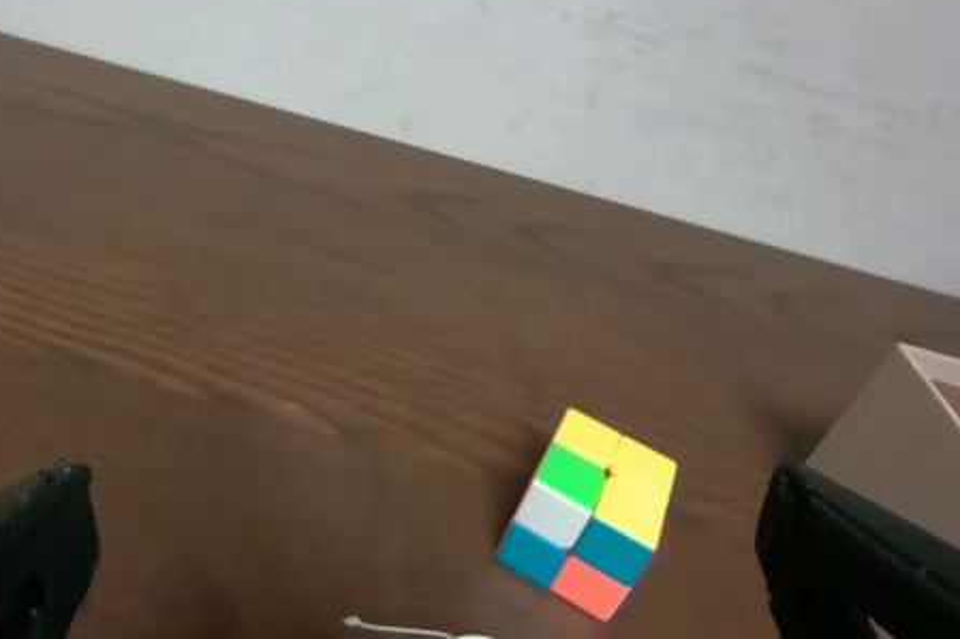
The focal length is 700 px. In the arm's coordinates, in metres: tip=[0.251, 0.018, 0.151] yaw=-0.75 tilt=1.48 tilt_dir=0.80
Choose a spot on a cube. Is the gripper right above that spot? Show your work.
Cube: pixel (580, 539)
Spot straight below the gripper: below the image
Gap right in the image ≈ 0.097 m
Gap up in the image ≈ 0.103 m
Image right, in the arm's axes = (cos(yaw), sin(yaw)) = (cos(-0.75), sin(-0.75)) = (0.732, -0.682)
Image up, in the arm's axes = (-sin(yaw), cos(yaw)) = (0.682, 0.732)
Move = gap right × image right + gap up × image up = 0.097 × (0.732, -0.682) + 0.103 × (0.682, 0.732) = (0.141, 0.009) m
Target = tip + move = (0.251, 0.018) + (0.141, 0.009) = (0.392, 0.027) m
Length of the move = √(0.141² + 0.009²) = 0.141 m
Lined up (within 0.02 m)? 0.141 ≥ 0.02, so no
